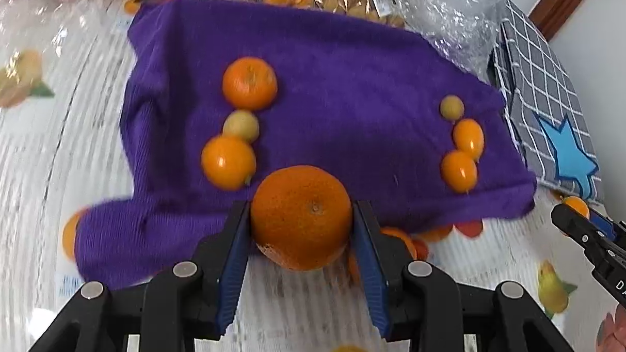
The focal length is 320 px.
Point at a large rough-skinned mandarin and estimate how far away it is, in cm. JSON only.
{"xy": [300, 224], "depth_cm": 10.4}
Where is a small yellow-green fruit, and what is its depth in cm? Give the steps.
Pixel: (242, 125)
Edge pixels: (226, 120), (259, 130)
Size in the image = sqrt((259 - 226)^2 + (130 - 120)^2) = 34 px
True size ≈ 2.3 cm
Distance from the camera = focal length * true size / size in the image = 320 * 2.3 / 34 = 21.6 cm
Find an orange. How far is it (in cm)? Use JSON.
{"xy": [229, 161], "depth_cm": 18.4}
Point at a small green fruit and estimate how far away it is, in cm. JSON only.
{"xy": [451, 107], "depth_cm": 29.7}
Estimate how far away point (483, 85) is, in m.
0.316
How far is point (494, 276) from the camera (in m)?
0.217
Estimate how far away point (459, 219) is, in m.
0.222
